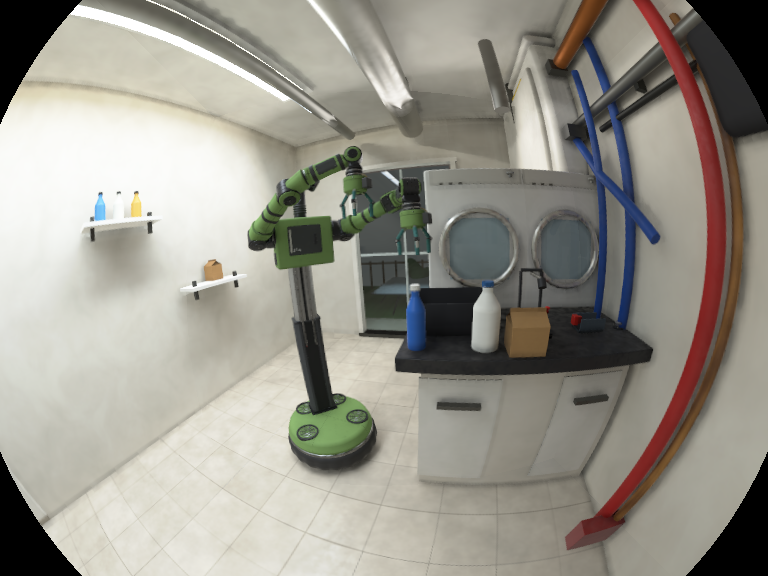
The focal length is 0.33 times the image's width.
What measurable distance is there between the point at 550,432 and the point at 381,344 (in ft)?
7.624

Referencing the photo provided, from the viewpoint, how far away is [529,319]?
0.744 m

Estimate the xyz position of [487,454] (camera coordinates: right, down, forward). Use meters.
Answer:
(0.498, 0.802, 0.955)

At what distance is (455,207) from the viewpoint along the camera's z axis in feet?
4.001

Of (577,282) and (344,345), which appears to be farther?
(344,345)

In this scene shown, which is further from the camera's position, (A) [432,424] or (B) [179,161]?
(B) [179,161]

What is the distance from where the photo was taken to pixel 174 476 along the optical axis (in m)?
0.888

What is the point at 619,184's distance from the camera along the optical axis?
74.4 cm

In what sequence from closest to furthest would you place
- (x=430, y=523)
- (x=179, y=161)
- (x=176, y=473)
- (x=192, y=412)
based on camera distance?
(x=430, y=523) < (x=176, y=473) < (x=179, y=161) < (x=192, y=412)

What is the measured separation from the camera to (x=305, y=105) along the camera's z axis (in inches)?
61.46

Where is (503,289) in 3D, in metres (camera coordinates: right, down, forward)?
(0.637, 0.008, 1.239)

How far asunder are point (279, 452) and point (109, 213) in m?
2.019

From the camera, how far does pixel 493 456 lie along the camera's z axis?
0.949 meters

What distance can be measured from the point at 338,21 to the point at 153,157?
5.441 ft

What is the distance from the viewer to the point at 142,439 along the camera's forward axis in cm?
100.6

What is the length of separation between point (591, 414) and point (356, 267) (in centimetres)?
282.0

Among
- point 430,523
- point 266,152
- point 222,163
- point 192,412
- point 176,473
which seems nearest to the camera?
point 430,523

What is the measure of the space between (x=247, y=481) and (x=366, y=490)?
72.6 centimetres

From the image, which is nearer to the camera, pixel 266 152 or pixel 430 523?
pixel 430 523

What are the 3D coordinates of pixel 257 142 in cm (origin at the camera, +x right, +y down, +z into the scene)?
(-145.6, -167.5, 230.5)

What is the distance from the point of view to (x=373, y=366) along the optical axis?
2.500 metres

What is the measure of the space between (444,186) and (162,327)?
219.9 cm

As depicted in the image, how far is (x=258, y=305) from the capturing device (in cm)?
253.4
